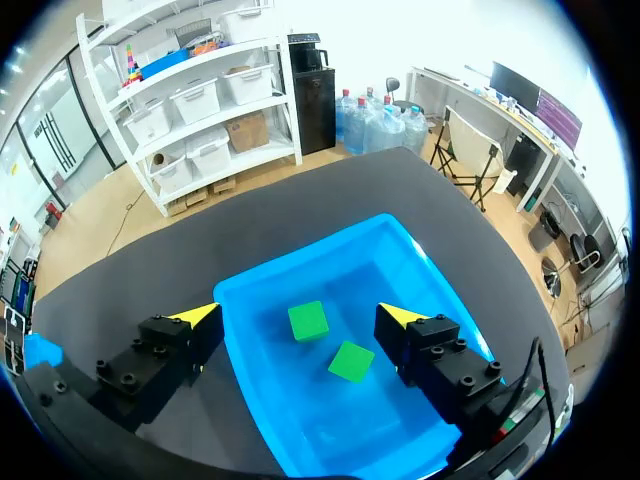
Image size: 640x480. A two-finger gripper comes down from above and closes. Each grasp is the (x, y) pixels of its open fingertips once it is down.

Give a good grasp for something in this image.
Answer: [[283, 332], [336, 317]]

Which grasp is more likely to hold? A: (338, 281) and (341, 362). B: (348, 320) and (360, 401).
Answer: B

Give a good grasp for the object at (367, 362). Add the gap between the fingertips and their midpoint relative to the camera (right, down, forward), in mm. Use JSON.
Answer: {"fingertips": [[323, 350], [374, 372]], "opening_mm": 52, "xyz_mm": [38, 116, 162]}

